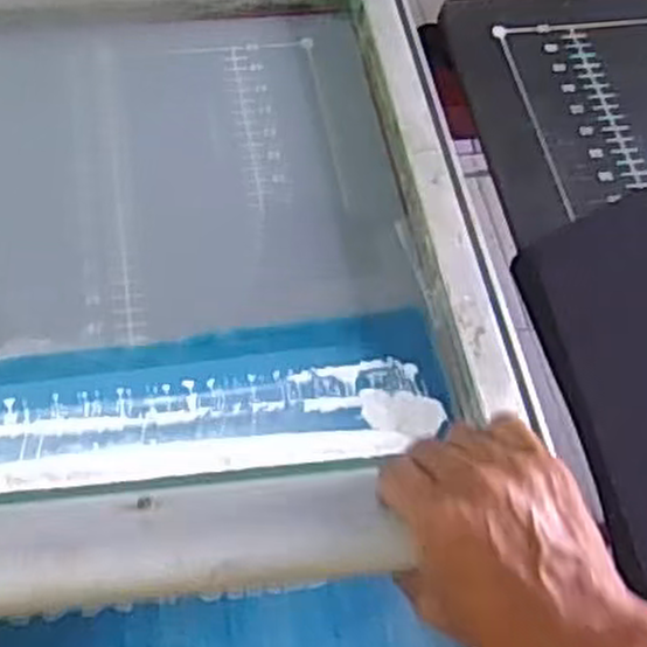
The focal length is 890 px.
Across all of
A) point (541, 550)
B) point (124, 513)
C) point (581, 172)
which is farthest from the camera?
point (581, 172)

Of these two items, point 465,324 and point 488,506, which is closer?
point 488,506

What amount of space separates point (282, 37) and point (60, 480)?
1.211ft

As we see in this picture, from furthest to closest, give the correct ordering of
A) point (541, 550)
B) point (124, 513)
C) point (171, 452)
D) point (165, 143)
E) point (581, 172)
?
1. point (581, 172)
2. point (165, 143)
3. point (171, 452)
4. point (124, 513)
5. point (541, 550)

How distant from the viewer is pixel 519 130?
2.256ft

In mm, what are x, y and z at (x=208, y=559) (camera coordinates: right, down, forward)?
(-54, 105, 426)

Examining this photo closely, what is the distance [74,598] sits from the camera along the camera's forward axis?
409 millimetres

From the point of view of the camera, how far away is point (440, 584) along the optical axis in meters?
0.435

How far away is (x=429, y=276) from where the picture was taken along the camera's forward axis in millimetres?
605

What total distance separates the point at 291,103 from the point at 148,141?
0.373 ft

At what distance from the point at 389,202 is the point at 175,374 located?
0.195 meters

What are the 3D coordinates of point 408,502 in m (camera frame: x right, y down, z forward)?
(0.037, 0.080, 0.445)

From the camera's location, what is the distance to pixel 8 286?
0.564 metres

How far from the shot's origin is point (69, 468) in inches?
20.86

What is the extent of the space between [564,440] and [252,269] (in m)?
0.221

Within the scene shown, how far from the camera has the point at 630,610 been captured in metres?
0.432

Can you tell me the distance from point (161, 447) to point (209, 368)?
0.058m

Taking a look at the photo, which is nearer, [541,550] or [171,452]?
[541,550]

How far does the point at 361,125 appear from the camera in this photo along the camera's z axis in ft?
2.166

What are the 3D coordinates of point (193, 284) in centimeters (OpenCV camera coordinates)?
(-8.6, -2.6, 58.8)

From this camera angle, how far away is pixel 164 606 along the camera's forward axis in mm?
518
